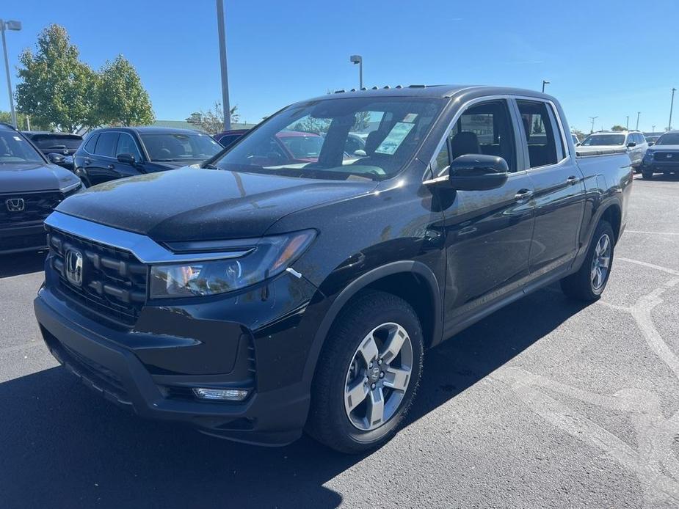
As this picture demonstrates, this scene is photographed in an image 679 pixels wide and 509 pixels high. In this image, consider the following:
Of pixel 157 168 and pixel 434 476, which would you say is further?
pixel 157 168

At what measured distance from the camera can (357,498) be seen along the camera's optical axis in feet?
8.36

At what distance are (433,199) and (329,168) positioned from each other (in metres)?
0.70

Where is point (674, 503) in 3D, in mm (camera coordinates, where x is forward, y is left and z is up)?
(2502, -1547, -1149)

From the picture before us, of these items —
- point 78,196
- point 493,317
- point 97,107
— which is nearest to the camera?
point 78,196

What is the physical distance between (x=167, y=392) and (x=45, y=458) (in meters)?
1.02

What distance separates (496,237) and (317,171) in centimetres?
124

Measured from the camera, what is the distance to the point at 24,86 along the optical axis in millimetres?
32844

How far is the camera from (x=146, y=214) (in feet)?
8.13

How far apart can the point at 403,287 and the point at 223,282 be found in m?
1.18

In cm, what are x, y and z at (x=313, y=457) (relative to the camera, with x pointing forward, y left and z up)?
(287, 14, -107)

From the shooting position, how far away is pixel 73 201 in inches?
117

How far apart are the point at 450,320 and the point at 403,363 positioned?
1.53 ft

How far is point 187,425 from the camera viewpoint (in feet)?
7.69

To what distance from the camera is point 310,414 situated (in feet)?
8.48

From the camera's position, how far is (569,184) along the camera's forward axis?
443 cm

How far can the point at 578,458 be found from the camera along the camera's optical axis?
2.86m

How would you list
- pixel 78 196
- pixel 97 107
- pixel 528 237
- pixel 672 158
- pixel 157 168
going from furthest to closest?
1. pixel 97 107
2. pixel 672 158
3. pixel 157 168
4. pixel 528 237
5. pixel 78 196

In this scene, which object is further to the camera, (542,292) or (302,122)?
(542,292)

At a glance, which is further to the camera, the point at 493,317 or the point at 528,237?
the point at 493,317

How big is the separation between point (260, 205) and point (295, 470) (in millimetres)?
1353

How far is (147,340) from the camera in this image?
2312 millimetres

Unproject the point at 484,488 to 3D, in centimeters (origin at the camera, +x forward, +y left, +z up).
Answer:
(261, -70, -113)
